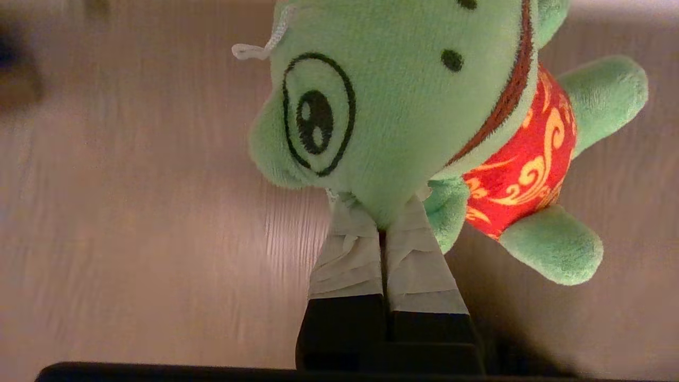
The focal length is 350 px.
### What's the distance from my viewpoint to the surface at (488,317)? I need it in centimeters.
70.9 centimeters

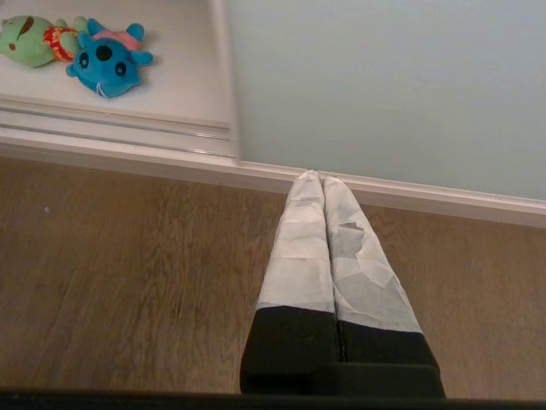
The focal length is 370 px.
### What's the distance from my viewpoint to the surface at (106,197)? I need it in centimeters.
76.2 centimeters

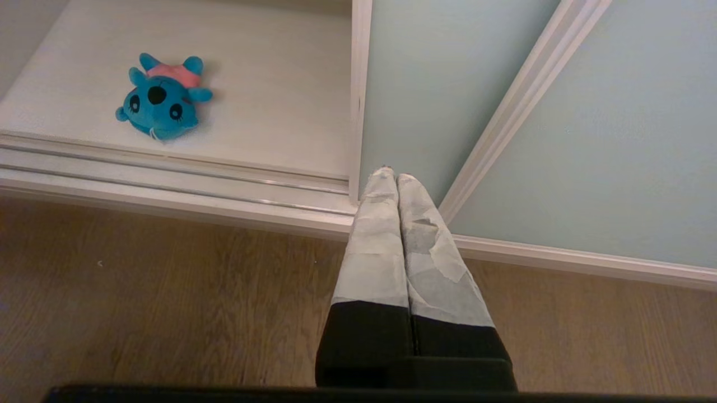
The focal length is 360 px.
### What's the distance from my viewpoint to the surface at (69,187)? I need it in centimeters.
65.8 centimeters

